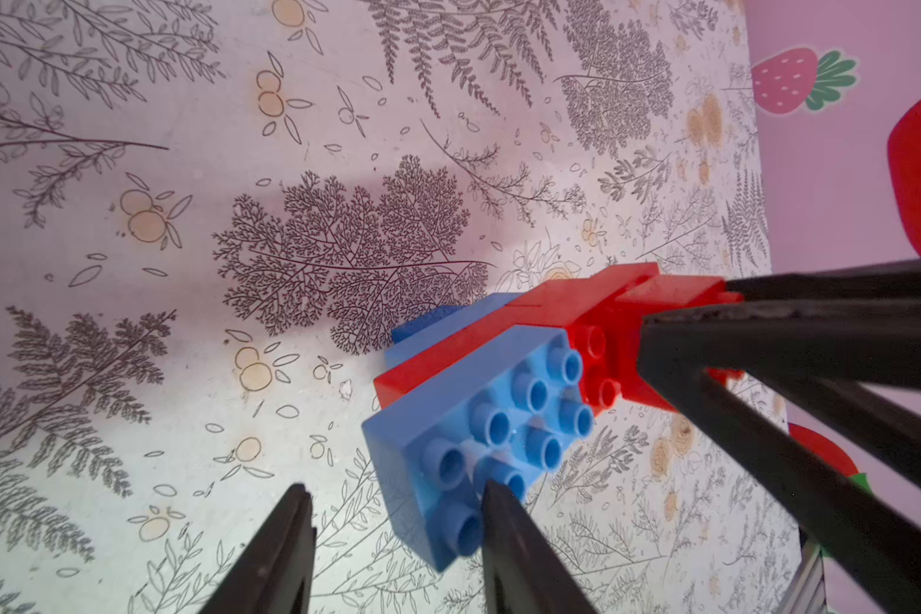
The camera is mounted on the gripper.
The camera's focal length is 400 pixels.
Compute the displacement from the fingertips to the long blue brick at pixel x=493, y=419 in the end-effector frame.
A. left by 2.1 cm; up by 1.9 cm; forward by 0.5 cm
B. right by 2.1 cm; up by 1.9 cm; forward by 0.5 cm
B

